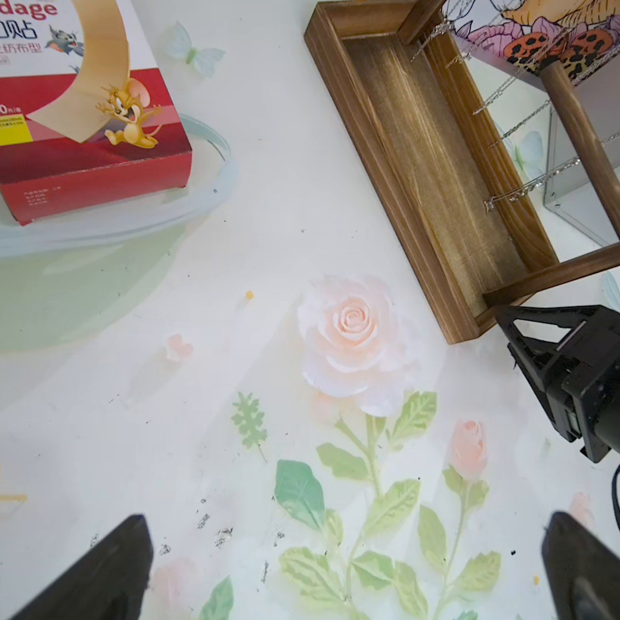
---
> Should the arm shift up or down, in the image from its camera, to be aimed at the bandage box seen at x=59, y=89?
up
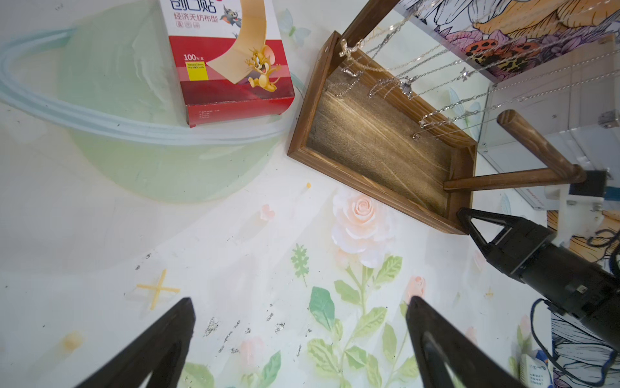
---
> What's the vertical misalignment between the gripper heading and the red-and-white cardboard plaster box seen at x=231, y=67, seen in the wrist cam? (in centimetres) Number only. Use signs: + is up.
9.0
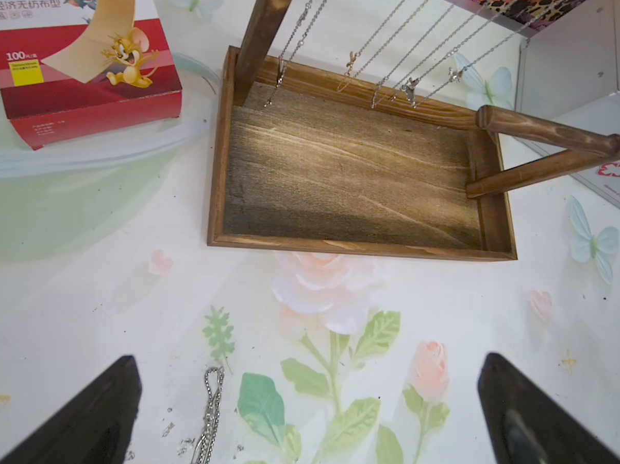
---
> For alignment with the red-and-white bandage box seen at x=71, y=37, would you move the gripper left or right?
left
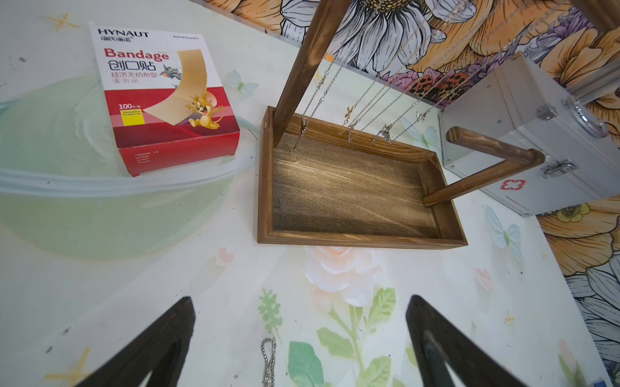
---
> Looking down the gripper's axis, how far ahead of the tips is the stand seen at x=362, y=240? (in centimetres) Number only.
13.1
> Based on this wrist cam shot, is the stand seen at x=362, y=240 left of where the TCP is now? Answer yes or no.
no
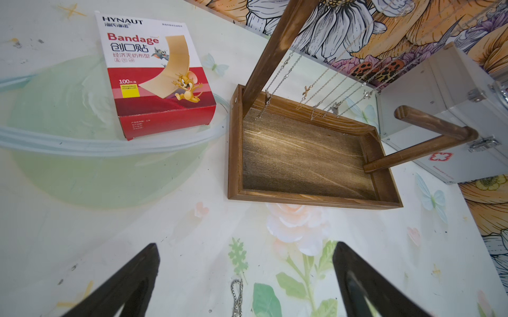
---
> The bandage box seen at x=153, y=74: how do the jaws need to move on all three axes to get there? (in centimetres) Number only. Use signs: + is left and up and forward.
(10.7, 7.2, 15.6)
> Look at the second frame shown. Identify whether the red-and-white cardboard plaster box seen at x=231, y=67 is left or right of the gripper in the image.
left
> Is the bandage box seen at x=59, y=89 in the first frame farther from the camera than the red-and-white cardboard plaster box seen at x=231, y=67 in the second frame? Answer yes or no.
yes
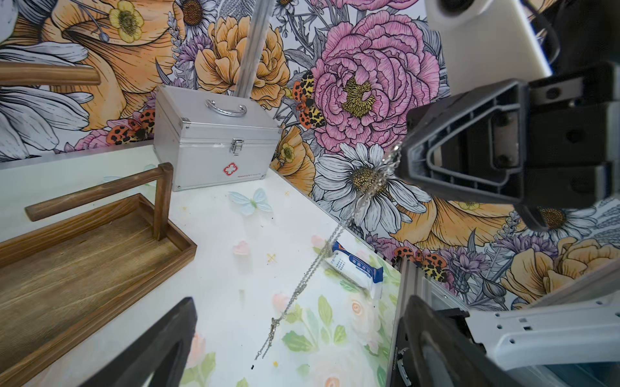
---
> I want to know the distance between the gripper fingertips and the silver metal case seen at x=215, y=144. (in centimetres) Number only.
44.5
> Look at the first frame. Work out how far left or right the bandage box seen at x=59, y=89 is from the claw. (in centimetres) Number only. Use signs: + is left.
16.7
